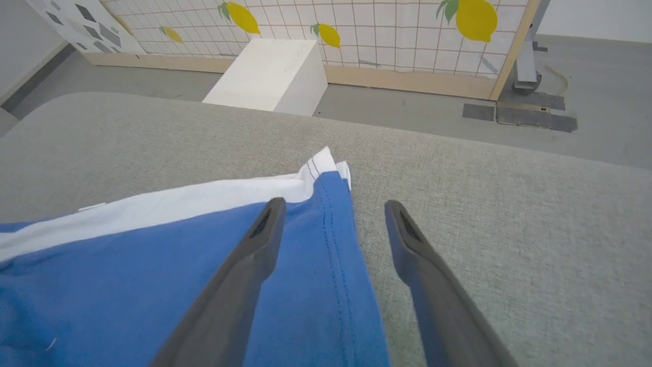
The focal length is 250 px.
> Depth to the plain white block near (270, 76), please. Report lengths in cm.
64.3 centimetres
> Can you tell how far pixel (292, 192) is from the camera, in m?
0.182 metres
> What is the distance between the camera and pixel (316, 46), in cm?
68.8 centimetres
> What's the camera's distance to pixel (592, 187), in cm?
15.8 centimetres
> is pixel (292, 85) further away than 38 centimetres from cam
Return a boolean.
true
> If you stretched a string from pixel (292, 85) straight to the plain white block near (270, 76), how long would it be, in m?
0.070 metres
